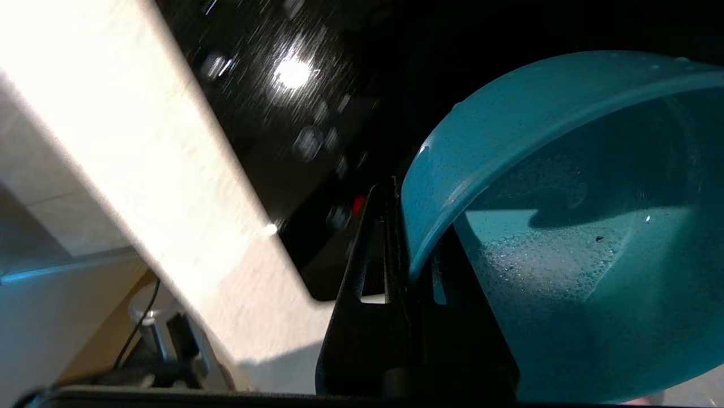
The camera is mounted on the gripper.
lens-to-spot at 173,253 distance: 24.8 centimeters
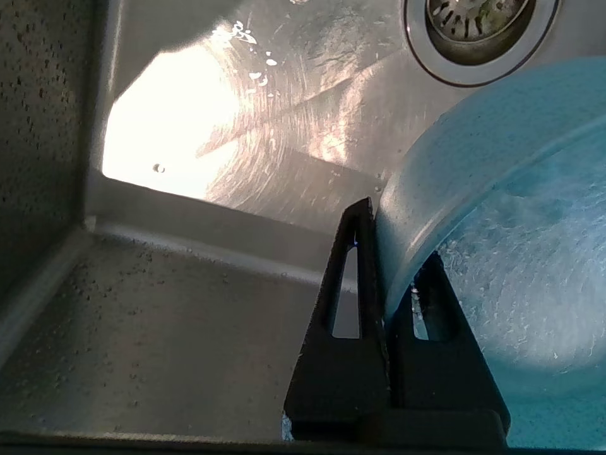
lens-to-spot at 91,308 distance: 29.4 centimeters
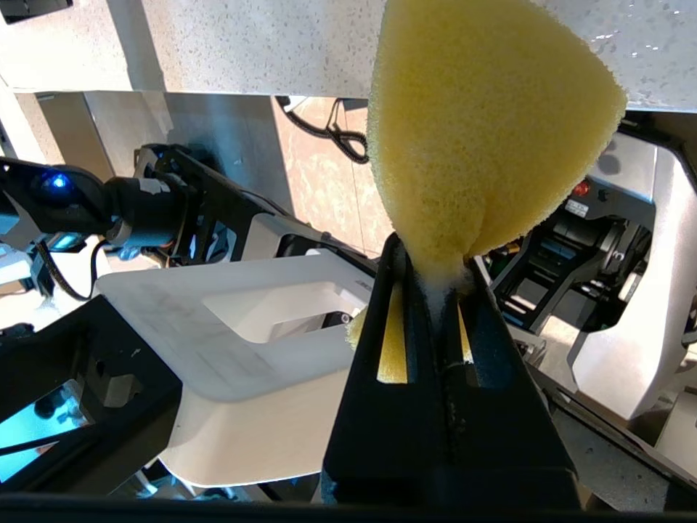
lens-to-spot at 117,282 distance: 30.1 centimeters
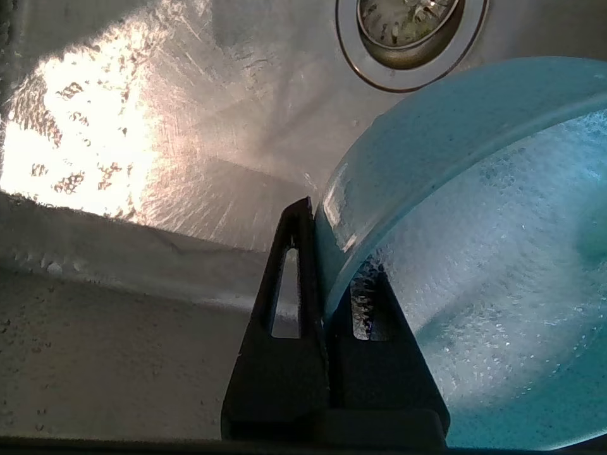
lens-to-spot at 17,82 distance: 23.0 centimeters
